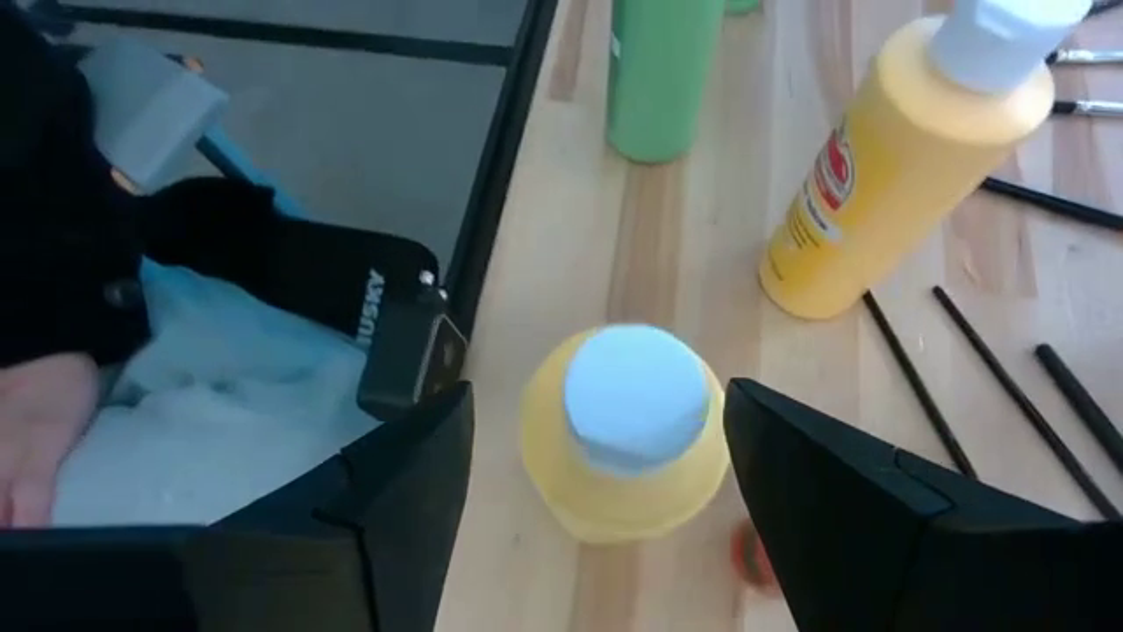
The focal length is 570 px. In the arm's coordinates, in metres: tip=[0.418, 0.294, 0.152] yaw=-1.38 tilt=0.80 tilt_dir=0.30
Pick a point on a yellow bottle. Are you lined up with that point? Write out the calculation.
Yellow bottle: pixel (627, 430)
Spot straight below the gripper: (613, 409)
Error right in the image ~ 0.002 m
Error up in the image ~ -0.004 m
Image right, in the arm's axes = (cos(yaw), sin(yaw)) = (cos(-1.38), sin(-1.38)) = (0.190, -0.982)
Image up, in the arm's axes = (-sin(yaw), cos(yaw)) = (0.982, 0.190)
Move = error right * image right + error up * image up = 0.002 * (0.190, -0.982) + (-0.004) * (0.982, 0.190) = (-0.004, -0.003) m
Target = tip + move = (0.418, 0.294) + (-0.004, -0.003) = (0.414, 0.291) m
Distance to move = sqrt((-0.004)**2 + (-0.003)**2) = 0.005 m
Lined up (within 0.02 m)? 0.005 < 0.02, so yes
